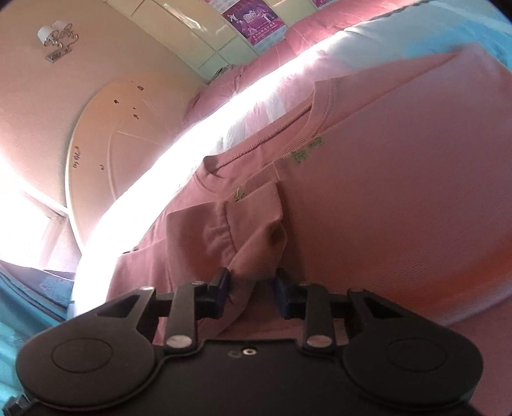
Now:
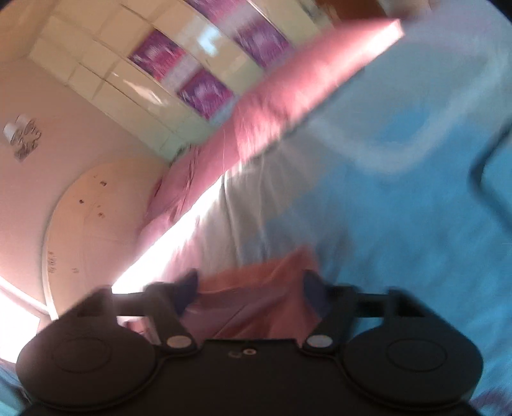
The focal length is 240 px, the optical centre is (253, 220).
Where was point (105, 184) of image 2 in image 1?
[142, 89]
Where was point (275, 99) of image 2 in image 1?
[341, 22]
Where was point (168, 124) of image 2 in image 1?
[211, 43]
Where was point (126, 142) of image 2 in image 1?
[164, 57]
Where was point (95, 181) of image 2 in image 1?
[132, 85]
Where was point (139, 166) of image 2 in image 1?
[177, 79]
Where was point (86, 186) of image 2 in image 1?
[122, 88]
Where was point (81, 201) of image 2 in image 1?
[115, 101]
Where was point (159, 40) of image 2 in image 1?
out of view
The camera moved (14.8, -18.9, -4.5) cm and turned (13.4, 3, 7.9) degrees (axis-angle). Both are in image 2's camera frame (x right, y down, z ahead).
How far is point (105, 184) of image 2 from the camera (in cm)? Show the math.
Same point in image 1: (142, 89)
Lens distortion: too large to triangulate
Depth: about 147.1 cm
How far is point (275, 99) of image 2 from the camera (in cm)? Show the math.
Same point in image 1: (341, 22)
Lens distortion: too large to triangulate
Depth: about 106.0 cm
